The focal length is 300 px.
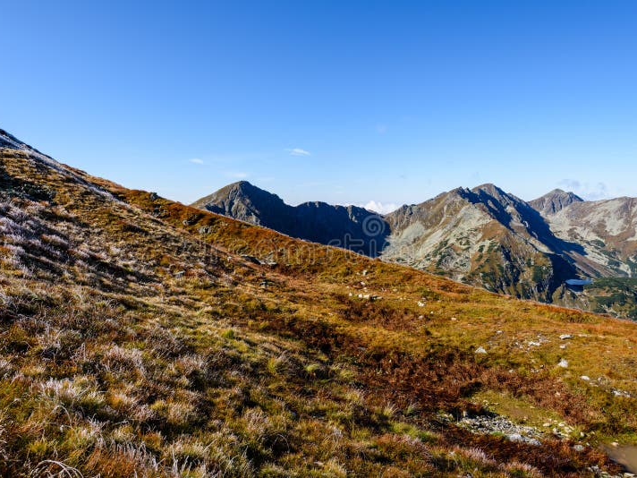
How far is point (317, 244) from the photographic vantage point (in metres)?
49.2

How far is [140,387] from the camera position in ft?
23.1

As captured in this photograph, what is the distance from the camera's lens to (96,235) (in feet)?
88.0

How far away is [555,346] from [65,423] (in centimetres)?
2593

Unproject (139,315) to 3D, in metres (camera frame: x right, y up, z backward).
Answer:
(-7.38, -3.16, -12.43)

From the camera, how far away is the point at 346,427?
8.71m

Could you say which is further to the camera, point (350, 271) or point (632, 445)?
point (350, 271)

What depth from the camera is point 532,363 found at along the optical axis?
19.1m

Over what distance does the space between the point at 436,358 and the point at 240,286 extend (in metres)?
16.7

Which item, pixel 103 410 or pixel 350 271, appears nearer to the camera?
pixel 103 410

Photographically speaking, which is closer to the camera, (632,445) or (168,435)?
(168,435)

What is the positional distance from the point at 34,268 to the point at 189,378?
31.2 ft

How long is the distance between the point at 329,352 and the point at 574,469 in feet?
38.6

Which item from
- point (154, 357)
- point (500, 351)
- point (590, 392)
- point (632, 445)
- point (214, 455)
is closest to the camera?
point (214, 455)

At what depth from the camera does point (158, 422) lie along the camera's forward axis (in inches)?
240

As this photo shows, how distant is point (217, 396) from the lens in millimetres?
8126

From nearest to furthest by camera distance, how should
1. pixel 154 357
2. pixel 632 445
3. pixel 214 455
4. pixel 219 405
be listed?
1. pixel 214 455
2. pixel 219 405
3. pixel 154 357
4. pixel 632 445

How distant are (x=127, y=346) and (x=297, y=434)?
5.56 m

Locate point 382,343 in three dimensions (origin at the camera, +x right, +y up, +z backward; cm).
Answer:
(447, -732, -2121)

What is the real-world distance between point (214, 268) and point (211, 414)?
2410 centimetres

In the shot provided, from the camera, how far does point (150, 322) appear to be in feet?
39.5

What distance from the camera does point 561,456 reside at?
11.4m

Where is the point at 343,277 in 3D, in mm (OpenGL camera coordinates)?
(3249, -5093, -40192)
